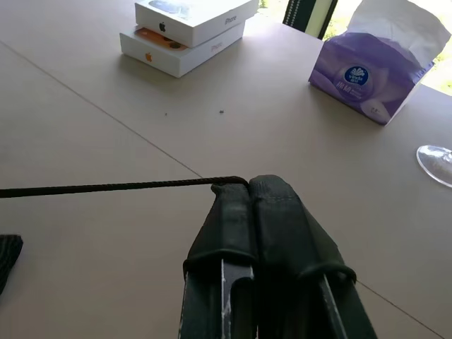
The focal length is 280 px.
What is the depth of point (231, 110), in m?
0.34
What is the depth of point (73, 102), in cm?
29.8
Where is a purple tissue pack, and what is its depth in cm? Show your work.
Pixel: (372, 73)
Edge pixels: (341, 34), (419, 80)
Apparent span = √((419 − 341)² + (80 − 34)²) = 91 px
Physical span ≈ 11.2 cm
Distance = focal length × physical span / apparent span = 280 × 11.2 / 91 = 34.5 cm
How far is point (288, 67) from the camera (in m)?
0.44
